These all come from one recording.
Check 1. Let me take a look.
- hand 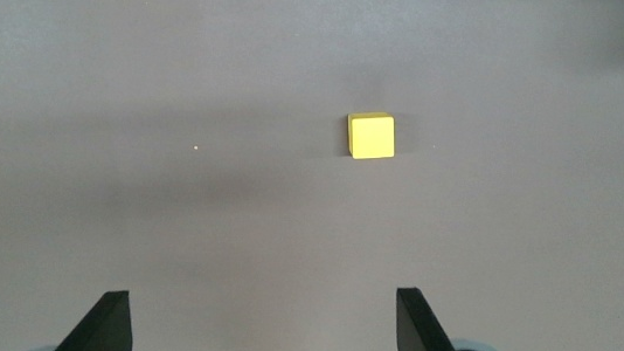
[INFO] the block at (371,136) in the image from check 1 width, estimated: 5.5 centimetres
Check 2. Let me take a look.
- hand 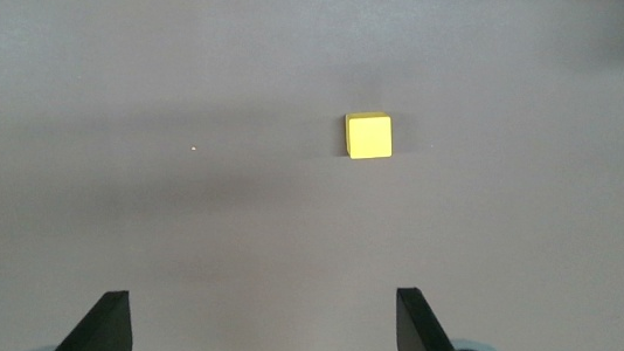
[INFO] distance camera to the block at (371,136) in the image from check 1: 53.8 centimetres
